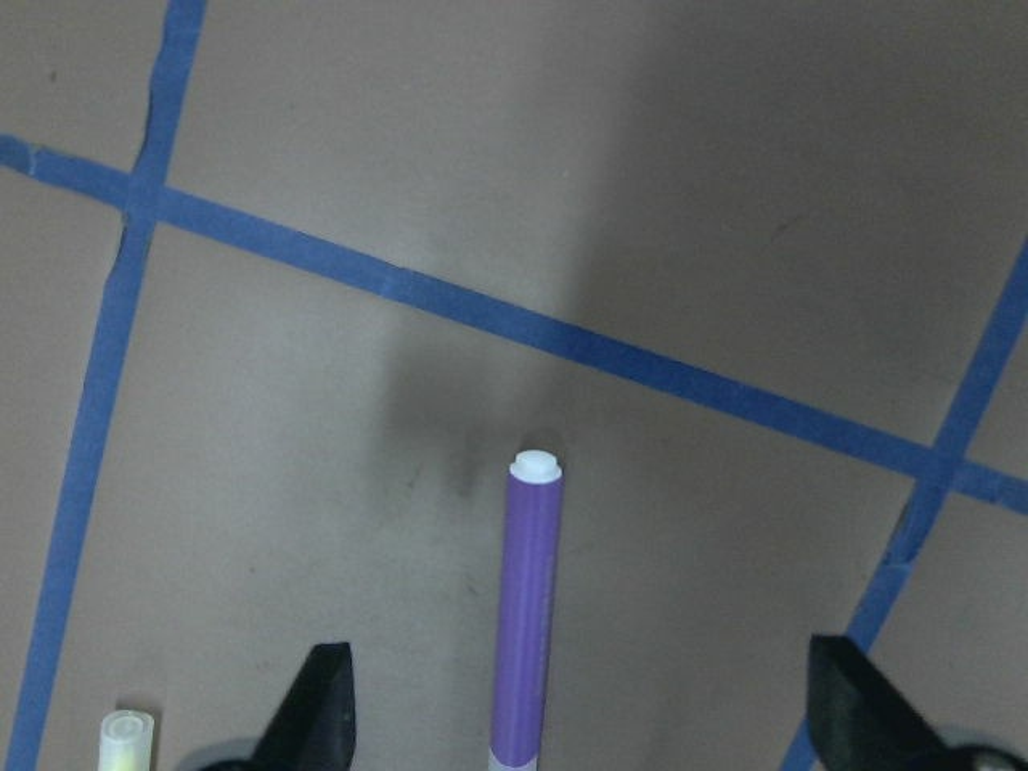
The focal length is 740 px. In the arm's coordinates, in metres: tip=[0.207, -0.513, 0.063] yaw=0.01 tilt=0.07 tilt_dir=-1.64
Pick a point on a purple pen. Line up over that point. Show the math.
Purple pen: at (534, 482)
Going straight down, the gripper lands at: (562, 543)
Offset right in the image ≈ -0.008 m
Offset up in the image ≈ 0.021 m
Image right, in the arm's axes = (cos(yaw), sin(yaw)) = (cos(0.01), sin(0.01)) = (1.000, 0.010)
Image up, in the arm's axes = (-sin(yaw), cos(yaw)) = (-0.010, 1.000)
Move = offset right × image right + offset up × image up = -0.008 × (1.000, 0.010) + 0.021 × (-0.010, 1.000) = (-0.008, 0.021) m
New position = tip + move = (0.207, -0.513) + (-0.008, 0.021) = (0.199, -0.492) m
Distance to move = √((-0.008)² + 0.021²) = 0.022 m
Lined up to begin with (within 0.02 m)? 0.022 ≥ 0.02, so no
